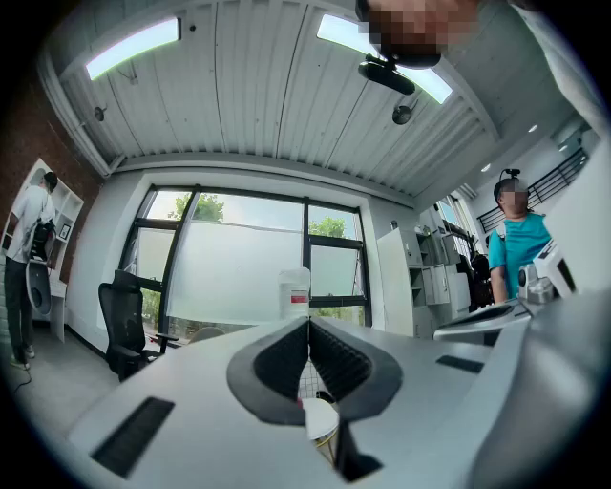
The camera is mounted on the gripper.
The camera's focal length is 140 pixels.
Order the point at x=184, y=196 and the point at x=256, y=135 by distance to the camera: which is closest? -> point at x=256, y=135
Order the point at x=190, y=326 and the point at x=440, y=246 by distance to the camera: which is closest? -> point at x=190, y=326
Order the point at x=423, y=247 and the point at x=423, y=297 by distance to the camera: which is closest? -> point at x=423, y=297
Any idea how far the point at x=440, y=246 is from the point at x=212, y=127 in metres? Digits only. -> 3.17
Checking: how far is the point at x=212, y=127 from my camera right now in metres? Digits only. -> 1.23
need distance the point at x=184, y=196 to the point at x=423, y=297
Use metres. Digits only. -> 3.33
Estimate the distance that separates the point at x=190, y=326 and the point at x=256, y=135. Use metres. Digits only. -> 2.35
